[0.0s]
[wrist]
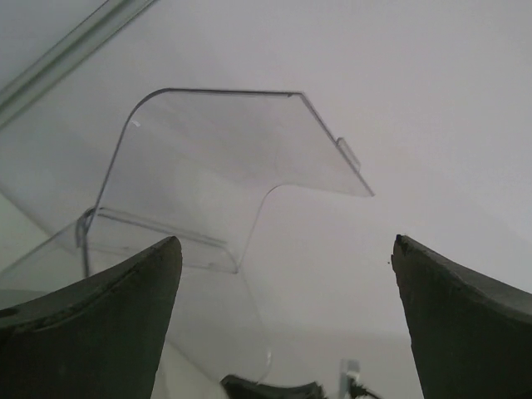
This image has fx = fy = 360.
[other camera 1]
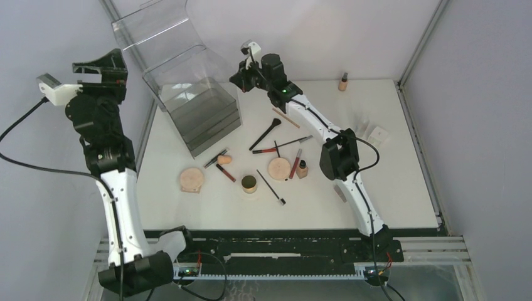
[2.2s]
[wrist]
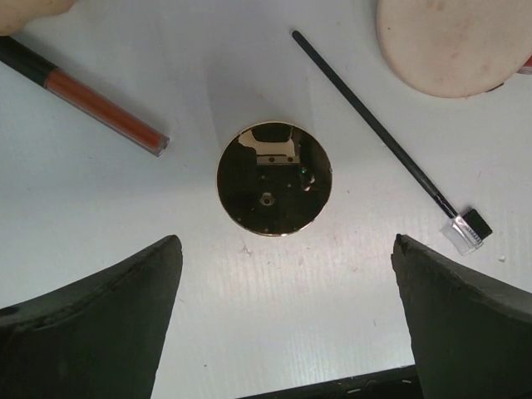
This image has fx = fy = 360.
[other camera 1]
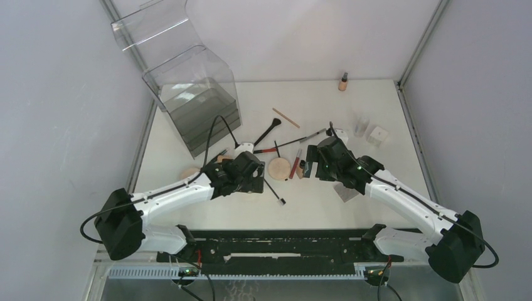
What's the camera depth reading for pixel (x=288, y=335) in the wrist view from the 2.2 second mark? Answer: Looks like 0.242 meters.
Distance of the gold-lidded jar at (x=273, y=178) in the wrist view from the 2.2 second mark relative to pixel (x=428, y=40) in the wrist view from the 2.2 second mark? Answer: Somewhere around 0.111 meters.
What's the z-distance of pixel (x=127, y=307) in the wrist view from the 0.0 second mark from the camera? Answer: Looks like 0.102 meters.
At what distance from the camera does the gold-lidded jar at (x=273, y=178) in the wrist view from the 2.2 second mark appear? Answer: Roughly 0.168 meters.
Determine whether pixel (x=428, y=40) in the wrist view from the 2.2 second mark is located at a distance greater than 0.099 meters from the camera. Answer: yes
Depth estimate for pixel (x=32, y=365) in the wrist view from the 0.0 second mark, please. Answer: Looks like 0.066 meters.
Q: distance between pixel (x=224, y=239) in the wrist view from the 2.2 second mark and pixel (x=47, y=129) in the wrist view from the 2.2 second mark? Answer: The distance is about 0.116 meters.
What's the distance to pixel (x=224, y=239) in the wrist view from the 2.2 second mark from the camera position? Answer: Roughly 0.224 meters.
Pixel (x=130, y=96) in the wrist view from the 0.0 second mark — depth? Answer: Maybe 0.553 meters.
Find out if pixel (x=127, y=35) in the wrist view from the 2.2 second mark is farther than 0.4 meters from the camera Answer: no
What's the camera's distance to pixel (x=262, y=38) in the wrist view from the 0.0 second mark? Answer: 0.510 meters.
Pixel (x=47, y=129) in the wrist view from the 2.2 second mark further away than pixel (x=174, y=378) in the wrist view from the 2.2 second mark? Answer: no
